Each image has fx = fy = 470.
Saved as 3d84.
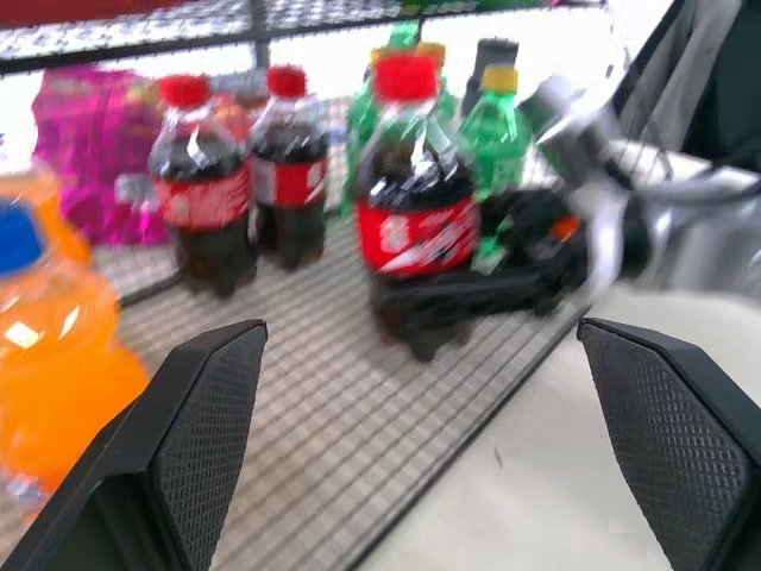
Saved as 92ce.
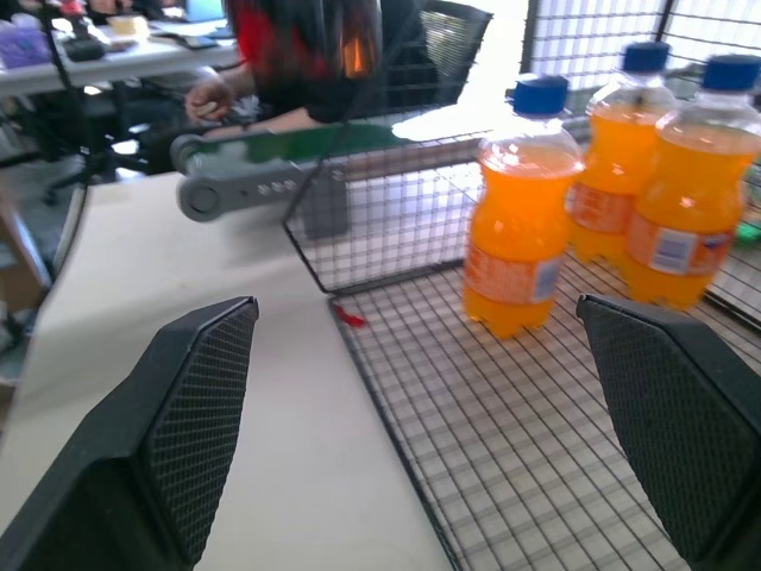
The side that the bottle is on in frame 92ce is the right.
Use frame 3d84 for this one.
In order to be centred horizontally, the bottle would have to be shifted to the right.
